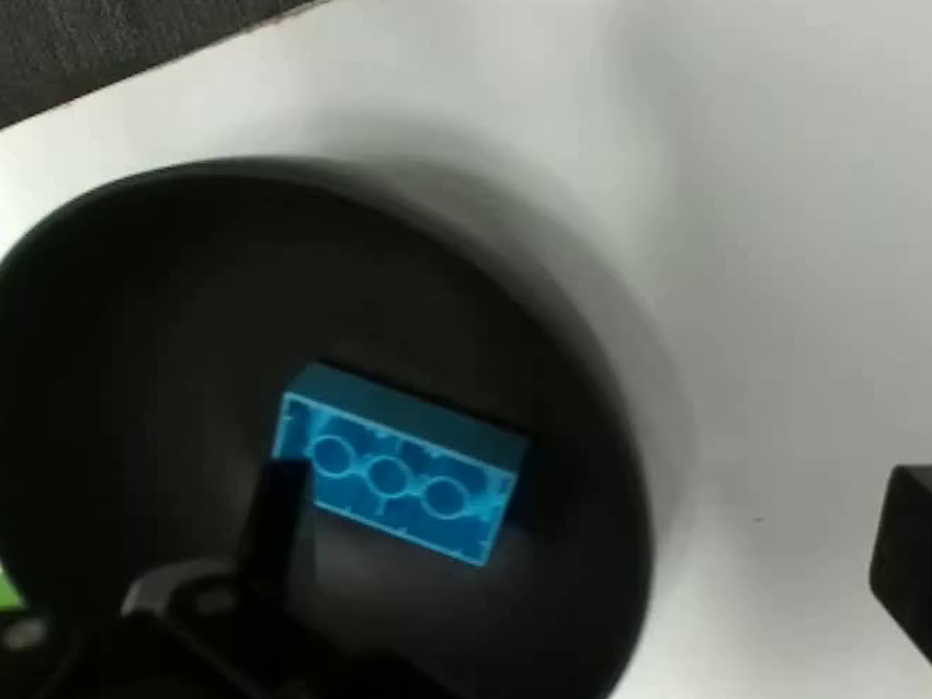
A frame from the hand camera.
In real life, the blue block is about 6 centimeters long.
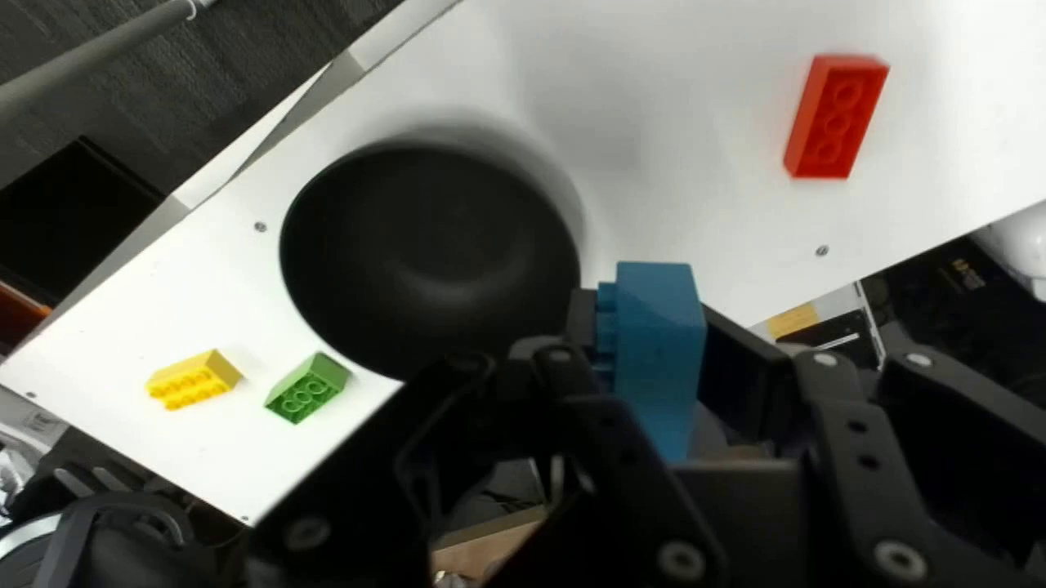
In real life, the yellow block seen at (201,376) is about 7 centimeters long.
